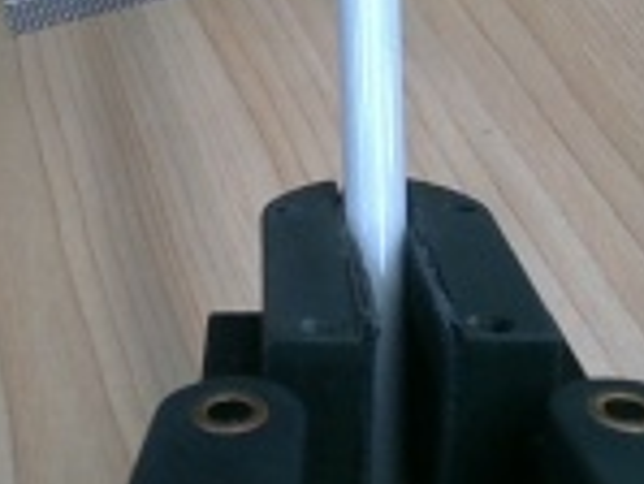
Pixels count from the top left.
Looking at the spot at pixel (270, 136) and the spot at pixel (296, 356), the camera sits closer to the spot at pixel (296, 356).
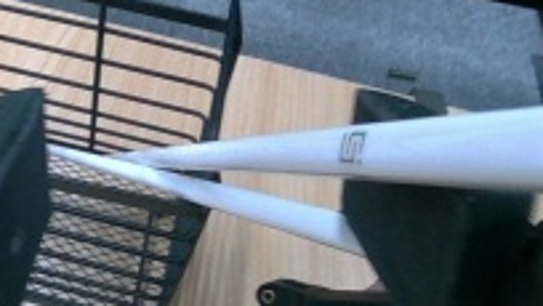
Looking at the spot at pixel (525, 78) and the spot at pixel (320, 256), the camera sits closer to the spot at pixel (320, 256).
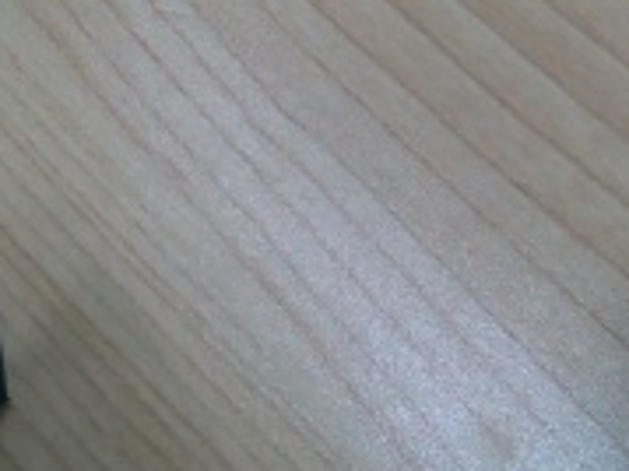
Looking at the spot at pixel (430, 349) and the spot at pixel (258, 5), the camera sits closer to the spot at pixel (430, 349).
